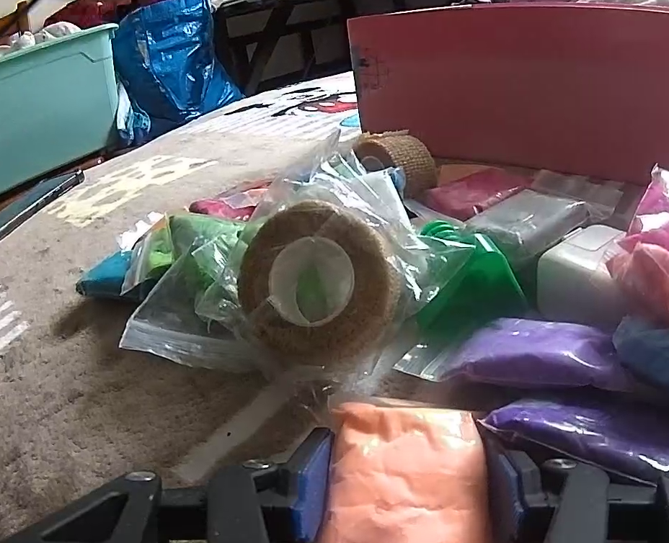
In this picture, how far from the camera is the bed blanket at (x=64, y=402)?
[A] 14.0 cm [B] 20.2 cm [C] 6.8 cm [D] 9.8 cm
[B] 20.2 cm
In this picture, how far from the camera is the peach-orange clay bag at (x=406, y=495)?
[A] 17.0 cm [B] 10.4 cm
[B] 10.4 cm
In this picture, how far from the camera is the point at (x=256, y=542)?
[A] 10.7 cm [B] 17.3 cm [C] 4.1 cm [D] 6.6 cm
[D] 6.6 cm
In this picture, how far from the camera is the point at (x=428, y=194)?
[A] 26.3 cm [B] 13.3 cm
[A] 26.3 cm
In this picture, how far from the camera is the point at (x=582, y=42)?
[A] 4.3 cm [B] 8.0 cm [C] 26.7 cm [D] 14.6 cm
[C] 26.7 cm
